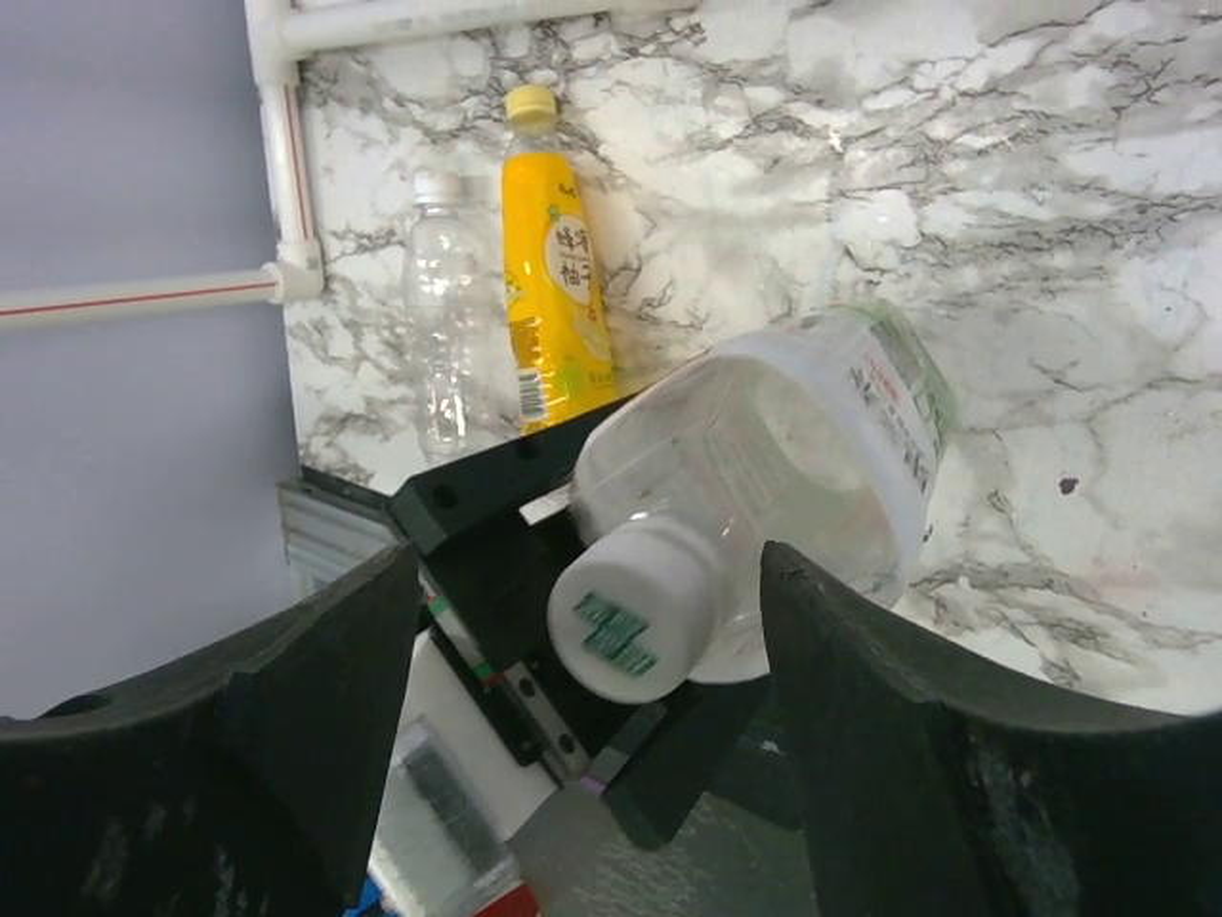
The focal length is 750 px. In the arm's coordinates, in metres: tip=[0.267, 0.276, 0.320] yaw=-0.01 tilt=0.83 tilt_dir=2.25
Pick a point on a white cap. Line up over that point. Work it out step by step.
White cap: at (621, 635)
Spot straight below the gripper: (587, 562)
Error right in the image ≈ 0.012 m
Error up in the image ≈ -0.009 m
Image right, in the arm's axes = (cos(yaw), sin(yaw)) = (cos(-0.01), sin(-0.01)) = (1.000, -0.010)
Image up, in the arm's axes = (-sin(yaw), cos(yaw)) = (0.010, 1.000)
Move = error right × image right + error up × image up = 0.012 × (1.000, -0.010) + (-0.009) × (0.010, 1.000) = (0.012, -0.009) m
Target = tip + move = (0.267, 0.276) + (0.012, -0.009) = (0.279, 0.267) m
Length of the move = √(0.012² + (-0.009)²) = 0.015 m
Lined up to begin with (within 0.02 m)? 0.015 < 0.02, so yes
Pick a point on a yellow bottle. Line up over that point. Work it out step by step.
Yellow bottle: at (550, 287)
Spot straight below the gripper: (587, 562)
Error right in the image ≈ -0.203 m
Error up in the image ≈ 0.044 m
Image right, in the arm's axes = (cos(yaw), sin(yaw)) = (cos(-0.01), sin(-0.01)) = (1.000, -0.010)
Image up, in the arm's axes = (-sin(yaw), cos(yaw)) = (0.010, 1.000)
Move = error right × image right + error up × image up = -0.203 × (1.000, -0.010) + 0.044 × (0.010, 1.000) = (-0.203, 0.046) m
Target = tip + move = (0.267, 0.276) + (-0.203, 0.046) = (0.064, 0.322) m
Length of the move = √((-0.203)² + 0.046²) = 0.208 m
Lined up to begin with (within 0.02 m)? 0.208 ≥ 0.02, so no
